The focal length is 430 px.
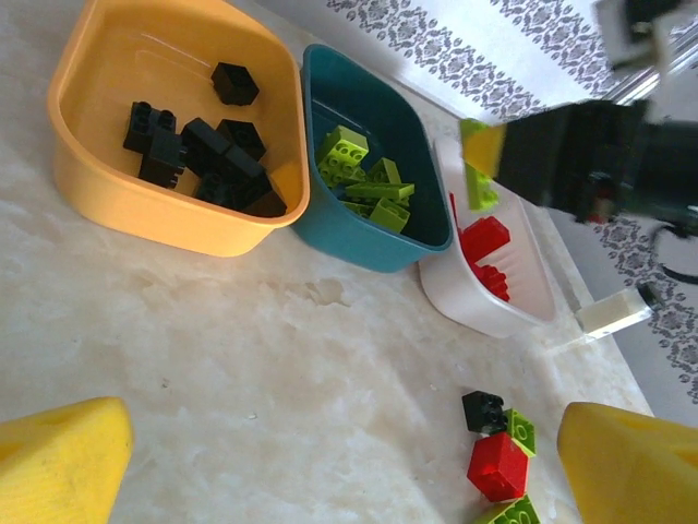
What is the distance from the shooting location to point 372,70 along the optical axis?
0.697 metres

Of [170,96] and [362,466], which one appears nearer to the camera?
[362,466]

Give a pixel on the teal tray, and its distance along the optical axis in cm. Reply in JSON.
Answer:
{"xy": [359, 245], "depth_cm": 36.3}

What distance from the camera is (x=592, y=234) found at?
841 mm

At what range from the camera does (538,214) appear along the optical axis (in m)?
0.797

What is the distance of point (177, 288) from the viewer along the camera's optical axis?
11.14 inches

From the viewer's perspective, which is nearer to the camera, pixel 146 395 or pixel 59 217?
pixel 146 395

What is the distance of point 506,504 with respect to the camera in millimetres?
335

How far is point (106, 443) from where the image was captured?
0.085 metres

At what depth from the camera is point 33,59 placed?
1.006 ft

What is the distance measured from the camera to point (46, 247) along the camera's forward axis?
0.246 meters

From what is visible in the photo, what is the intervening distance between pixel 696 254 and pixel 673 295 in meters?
0.074

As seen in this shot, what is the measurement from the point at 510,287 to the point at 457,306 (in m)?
0.139

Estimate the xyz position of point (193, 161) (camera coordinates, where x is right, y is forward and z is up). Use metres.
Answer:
(-0.114, 0.329, 0.080)

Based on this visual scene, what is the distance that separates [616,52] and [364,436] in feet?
0.946

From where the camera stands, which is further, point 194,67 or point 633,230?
point 633,230

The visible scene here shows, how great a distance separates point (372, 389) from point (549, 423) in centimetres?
24.8

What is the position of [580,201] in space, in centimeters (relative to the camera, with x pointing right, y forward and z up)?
(13.6, 24.2, 3.6)
